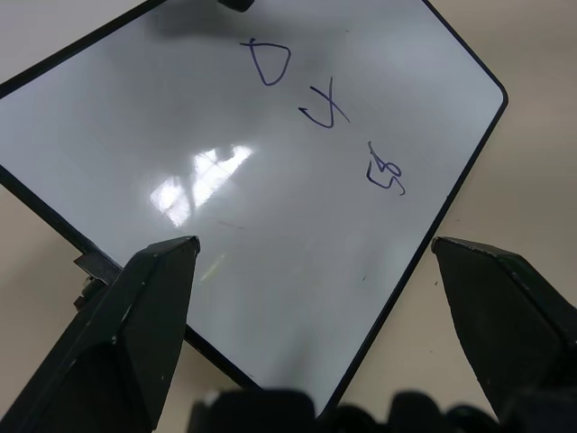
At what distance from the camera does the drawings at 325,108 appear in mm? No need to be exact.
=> 182 mm, roughly.
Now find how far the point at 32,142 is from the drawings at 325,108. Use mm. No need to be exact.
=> They're about 127 mm apart.
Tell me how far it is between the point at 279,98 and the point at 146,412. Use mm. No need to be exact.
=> Straight line: 144 mm.
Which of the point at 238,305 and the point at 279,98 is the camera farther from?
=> The point at 279,98 sits farther back.
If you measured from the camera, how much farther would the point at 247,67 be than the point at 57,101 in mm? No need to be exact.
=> Just about 37 mm.
